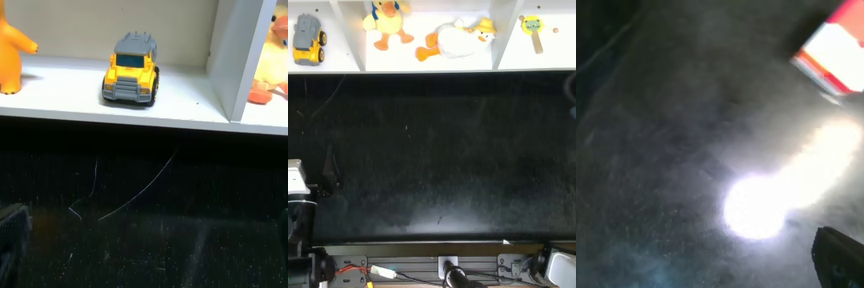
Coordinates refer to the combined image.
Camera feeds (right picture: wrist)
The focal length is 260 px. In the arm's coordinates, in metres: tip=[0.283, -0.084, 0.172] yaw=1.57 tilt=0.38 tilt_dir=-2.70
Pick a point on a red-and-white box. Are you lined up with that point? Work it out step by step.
Red-and-white box: pixel (852, 48)
Where the gripper would land: (724, 152)
Error right in the picture: about 0.093 m
Error up in the picture: about 0.090 m
Picture right, in the arm's axes = (cos(yaw), sin(yaw)) = (cos(1.57), sin(1.57)) = (0.001, 1.000)
Picture up, in the arm's axes = (-sin(yaw), cos(yaw)) = (-1.000, 0.001)
Move = error right * picture right + error up * picture up = 0.093 * (0.001, 1.000) + 0.090 * (-1.000, 0.001) = (-0.090, 0.093) m
New position = tip + move = (0.283, -0.084) + (-0.090, 0.093) = (0.193, 0.009) m
Distance to move = sqrt((-0.090)^2 + 0.093^2) = 0.129 m
Lined up (within 0.02 m)? 0.129 >= 0.02, so no
